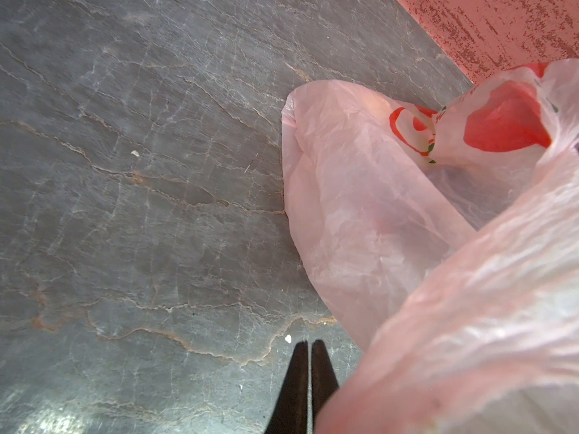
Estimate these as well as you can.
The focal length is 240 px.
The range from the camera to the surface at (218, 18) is 0.269 m.
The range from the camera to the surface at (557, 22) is 0.375 m.
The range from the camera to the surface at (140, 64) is 0.225 m.
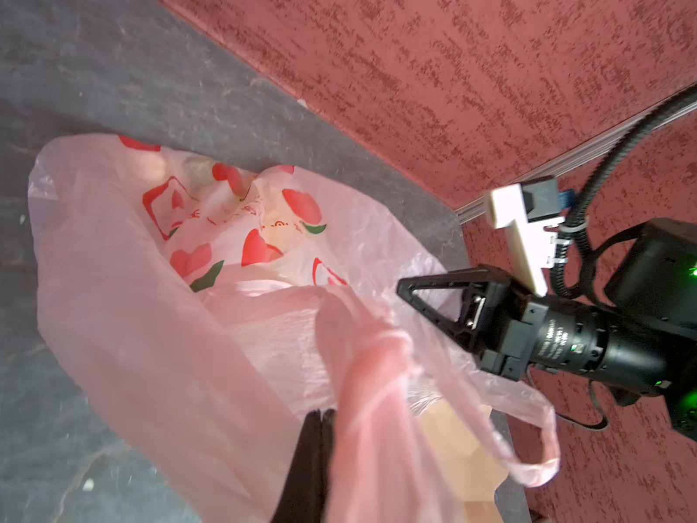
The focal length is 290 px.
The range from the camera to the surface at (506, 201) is 0.245 m.
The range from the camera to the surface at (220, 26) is 0.468 m.
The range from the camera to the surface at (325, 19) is 0.477 m.
